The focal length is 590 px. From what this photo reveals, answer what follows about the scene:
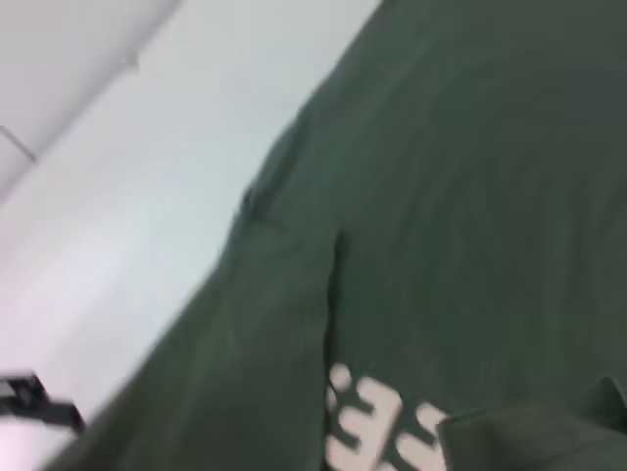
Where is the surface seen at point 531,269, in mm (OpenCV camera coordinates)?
(129, 20, 363)

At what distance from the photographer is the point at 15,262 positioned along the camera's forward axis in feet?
1.99

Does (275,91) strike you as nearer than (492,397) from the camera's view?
No

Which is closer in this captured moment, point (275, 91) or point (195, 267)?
point (195, 267)

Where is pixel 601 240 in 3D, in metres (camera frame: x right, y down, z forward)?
(0.167, 0.002, 0.355)

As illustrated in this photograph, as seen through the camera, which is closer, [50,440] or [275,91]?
[50,440]

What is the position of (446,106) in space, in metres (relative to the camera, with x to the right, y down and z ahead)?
(0.101, -0.103, 0.472)

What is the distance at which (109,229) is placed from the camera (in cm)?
57.1

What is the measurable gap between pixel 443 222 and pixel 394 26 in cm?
23.6

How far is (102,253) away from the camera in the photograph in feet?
1.82

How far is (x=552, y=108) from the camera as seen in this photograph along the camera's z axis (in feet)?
1.40

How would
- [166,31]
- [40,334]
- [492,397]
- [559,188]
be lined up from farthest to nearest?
1. [166,31]
2. [40,334]
3. [559,188]
4. [492,397]

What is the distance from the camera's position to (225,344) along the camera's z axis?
42.6 centimetres

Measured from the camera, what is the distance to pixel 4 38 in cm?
66.4

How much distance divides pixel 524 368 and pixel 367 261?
13.0cm

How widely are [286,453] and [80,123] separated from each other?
507 millimetres

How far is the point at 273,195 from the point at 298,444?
0.20 metres

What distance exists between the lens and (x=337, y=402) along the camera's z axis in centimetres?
36.7

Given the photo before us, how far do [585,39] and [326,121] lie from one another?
0.21m

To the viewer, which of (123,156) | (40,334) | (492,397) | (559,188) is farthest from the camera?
(123,156)

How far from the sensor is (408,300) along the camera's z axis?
1.270 ft

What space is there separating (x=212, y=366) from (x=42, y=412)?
0.11 meters

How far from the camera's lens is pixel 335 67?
0.55m
